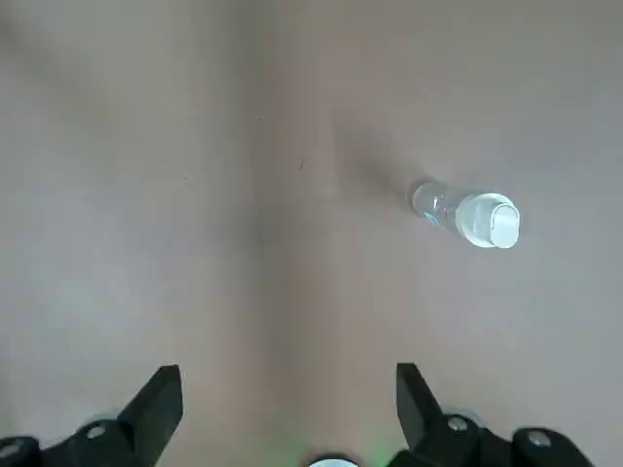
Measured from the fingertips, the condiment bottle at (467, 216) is 12.6 inches away.
